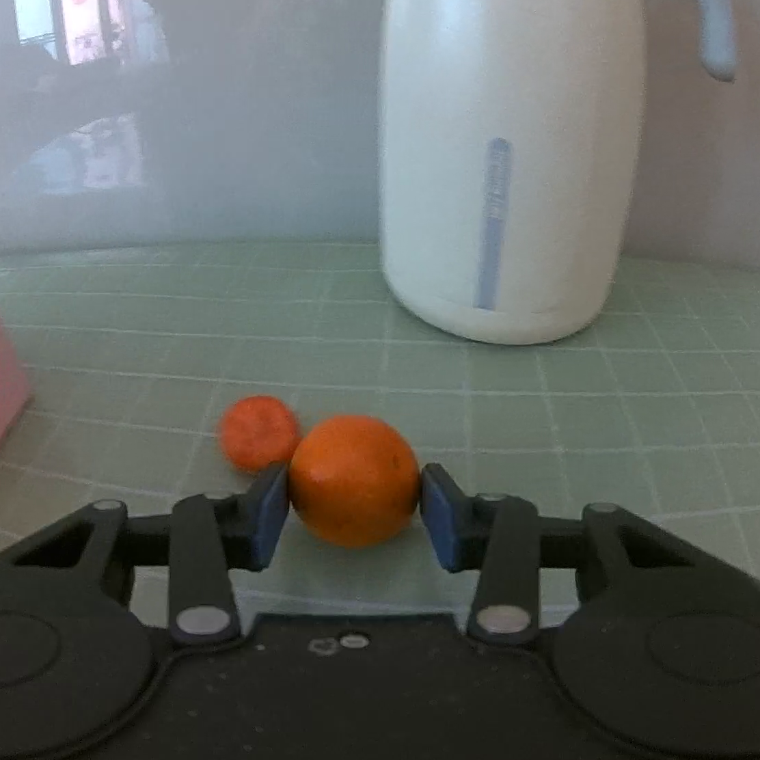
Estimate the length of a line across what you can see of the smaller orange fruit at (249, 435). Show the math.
Real span: about 3.0 cm
Endpoints: (219, 447), (295, 418)
Span in the image = sqrt((295 - 219)^2 + (447 - 418)^2) = 81 px
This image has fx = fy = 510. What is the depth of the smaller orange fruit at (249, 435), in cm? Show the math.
Depth = focal length * real span / span in the image = 510 * 3.0 / 81 = 18.9 cm
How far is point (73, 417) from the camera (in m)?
0.214
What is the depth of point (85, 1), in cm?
26.5
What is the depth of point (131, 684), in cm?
4.2
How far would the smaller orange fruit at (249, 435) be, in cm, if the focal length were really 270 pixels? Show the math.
Depth = focal length * real span / span in the image = 270 * 3.0 / 81 = 10.0 cm
